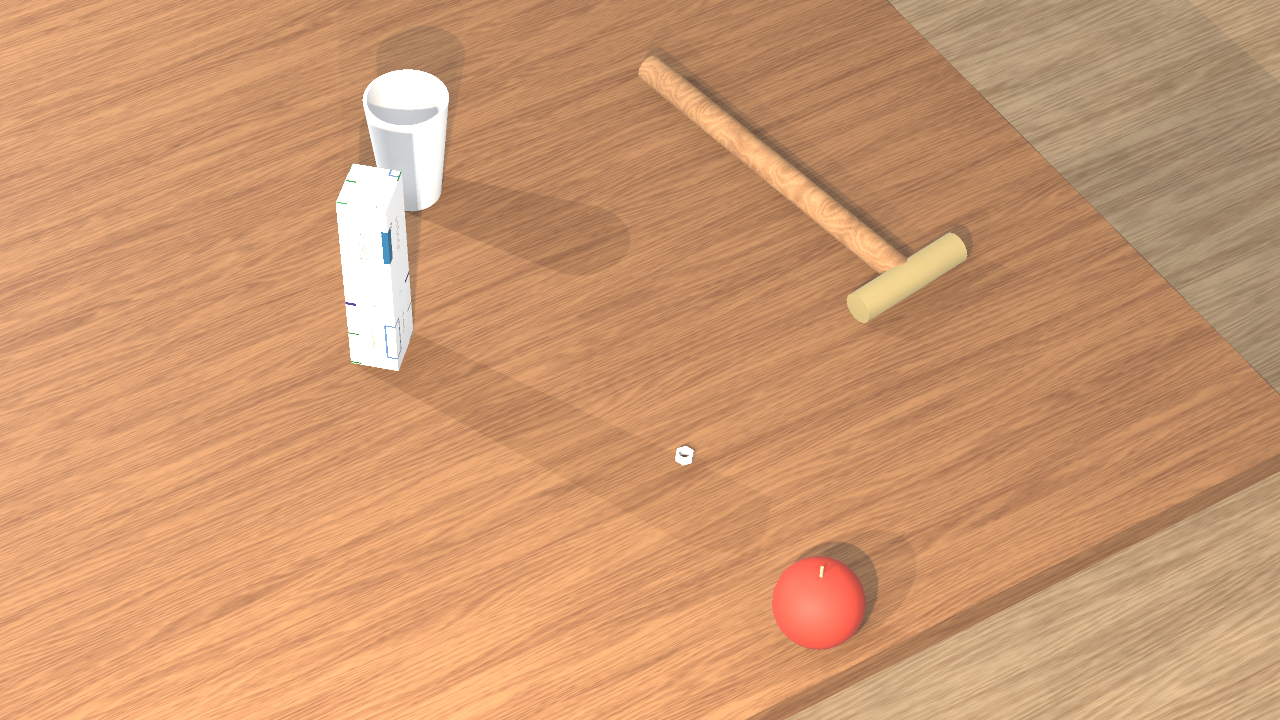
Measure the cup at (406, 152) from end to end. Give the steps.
Physical size ~ 11.8 cm
Endpoints: (406, 70), (406, 210)
Apparent size = 210 - 70 = 140 px
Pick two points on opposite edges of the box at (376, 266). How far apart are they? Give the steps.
Physical size ~ 5.4 cm
Endpoints: (342, 269), (408, 265)
Apparent size = sqrt((408 - 342)**2 + (269 - 265)**2) = 66 px
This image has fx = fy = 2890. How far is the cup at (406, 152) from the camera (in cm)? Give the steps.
Distance from the camera = focal length * physical size / apparent size = 2890 * 11.8 / 140 = 243.6 cm
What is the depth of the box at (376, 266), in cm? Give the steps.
Distance from the camera = focal length * physical size / apparent size = 2890 * 5.4 / 66 = 236.5 cm
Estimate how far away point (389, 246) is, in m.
2.20
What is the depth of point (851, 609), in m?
2.09
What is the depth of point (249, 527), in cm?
219.7
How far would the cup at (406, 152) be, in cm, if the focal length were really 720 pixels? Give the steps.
Distance from the camera = focal length * physical size / apparent size = 720 * 11.8 / 140 = 60.7 cm
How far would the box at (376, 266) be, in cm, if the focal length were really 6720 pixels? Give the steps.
Distance from the camera = focal length * physical size / apparent size = 6720 * 5.4 / 66 = 549.8 cm
